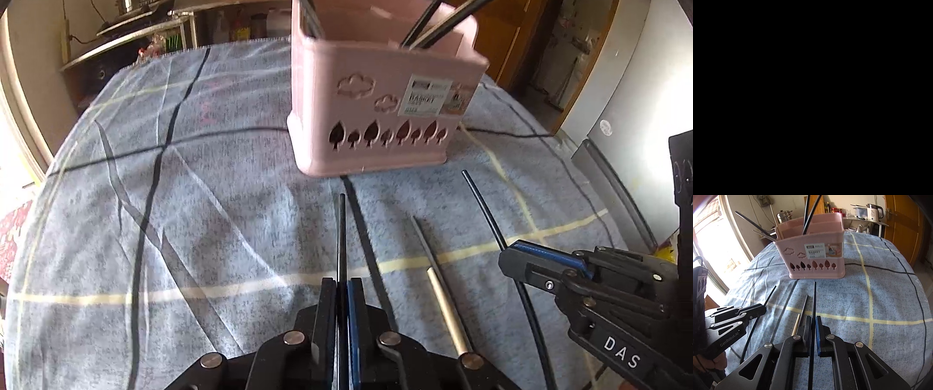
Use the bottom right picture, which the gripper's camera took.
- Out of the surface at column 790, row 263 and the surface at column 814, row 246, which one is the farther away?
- The surface at column 790, row 263.
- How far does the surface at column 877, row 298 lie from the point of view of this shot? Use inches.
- 5.9 in.
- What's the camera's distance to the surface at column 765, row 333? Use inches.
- 6.2 in.
